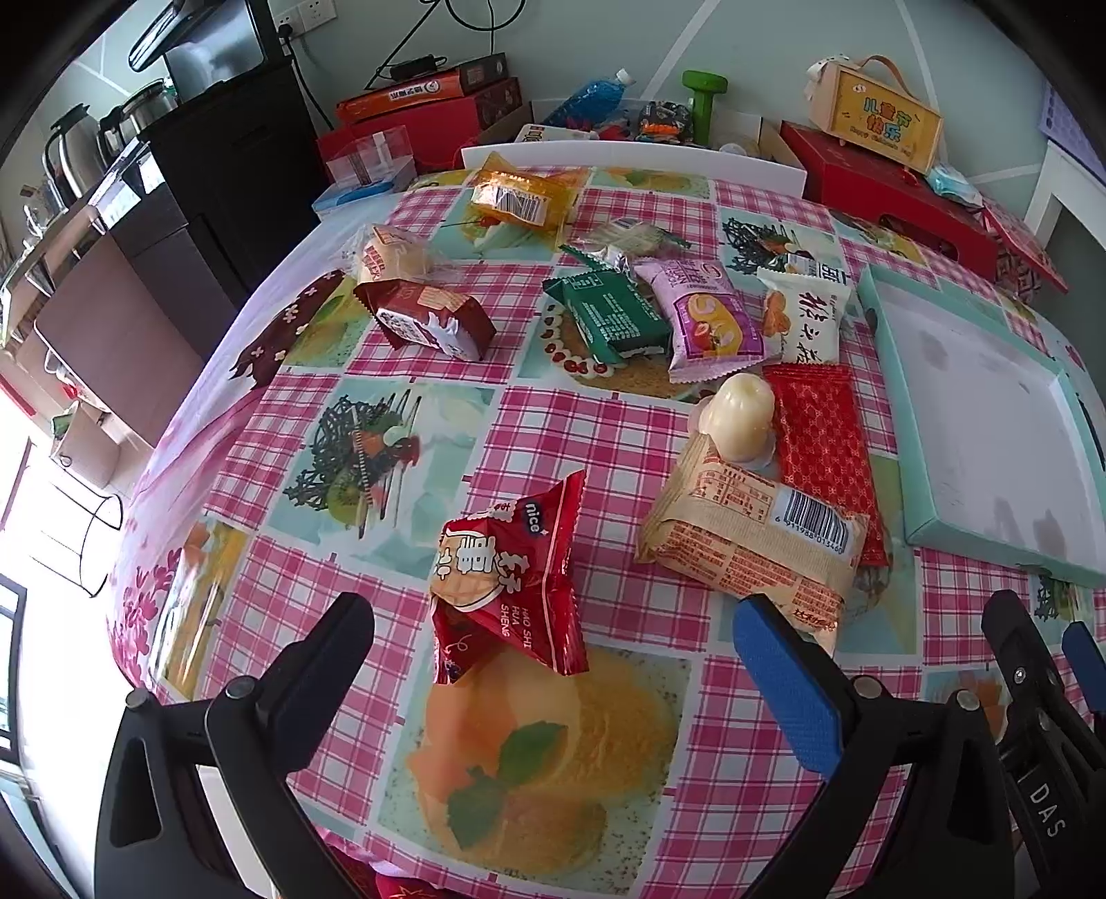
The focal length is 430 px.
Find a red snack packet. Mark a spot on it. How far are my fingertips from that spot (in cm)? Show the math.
Where the fingertips would meet: pixel (550, 586), depth ≈ 13.1 cm
Red snack packet: pixel (501, 581), depth ≈ 13.4 cm
Ahead = object depth - fingertip depth = 13.4 - 13.1 = 0.3 cm
Right of the fingertips ≈ -1.6 cm
Down from the fingertips ≈ -0.1 cm
Straight-line distance = √(ahead² + right² + down²) = √(0.3² + (-1.6)² + (-0.1)²) = 1.6 cm
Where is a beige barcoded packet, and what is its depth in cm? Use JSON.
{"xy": [724, 525], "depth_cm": 15.5}
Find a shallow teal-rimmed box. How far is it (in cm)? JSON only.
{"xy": [907, 435], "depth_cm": 18.0}
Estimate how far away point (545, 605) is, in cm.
13.6
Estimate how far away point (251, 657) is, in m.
0.174
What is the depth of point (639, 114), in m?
0.478
